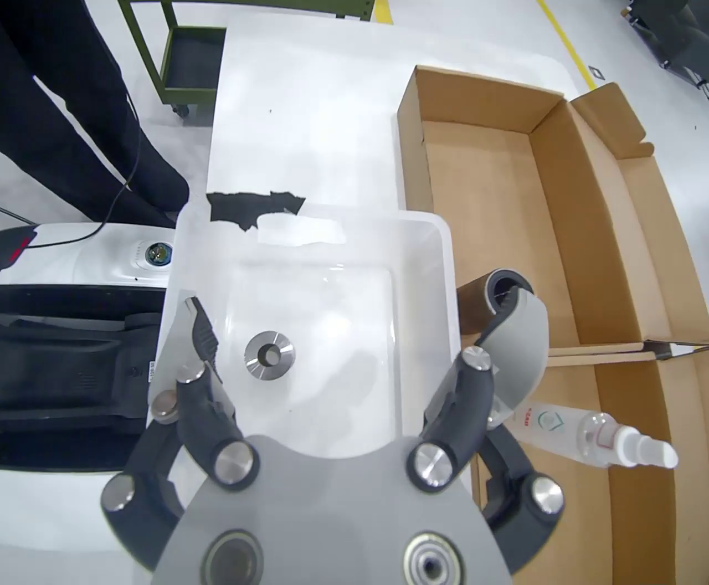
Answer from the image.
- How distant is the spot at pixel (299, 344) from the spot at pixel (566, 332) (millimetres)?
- Roughly 306 millimetres in a straight line.
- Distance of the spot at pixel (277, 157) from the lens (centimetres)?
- That's 31.6 centimetres.
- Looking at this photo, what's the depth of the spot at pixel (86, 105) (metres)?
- Estimated at 0.502 metres.
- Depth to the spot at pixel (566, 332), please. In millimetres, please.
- 298 millimetres.
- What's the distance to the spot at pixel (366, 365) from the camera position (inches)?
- Roughly 10.4 inches.
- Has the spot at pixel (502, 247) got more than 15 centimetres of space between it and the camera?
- Yes.
